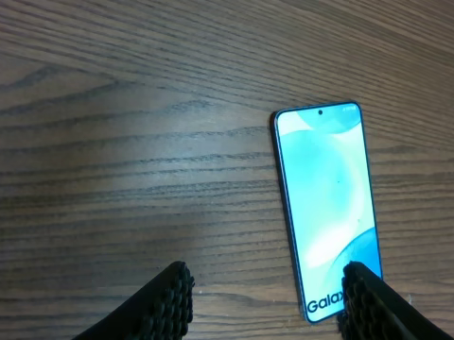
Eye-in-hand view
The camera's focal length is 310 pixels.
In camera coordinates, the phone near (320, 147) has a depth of 22.5 cm.
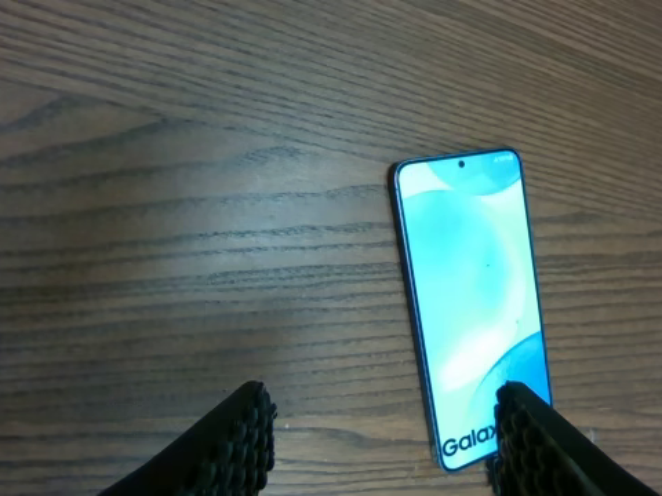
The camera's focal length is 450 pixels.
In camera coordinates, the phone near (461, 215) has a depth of 22.5 cm.
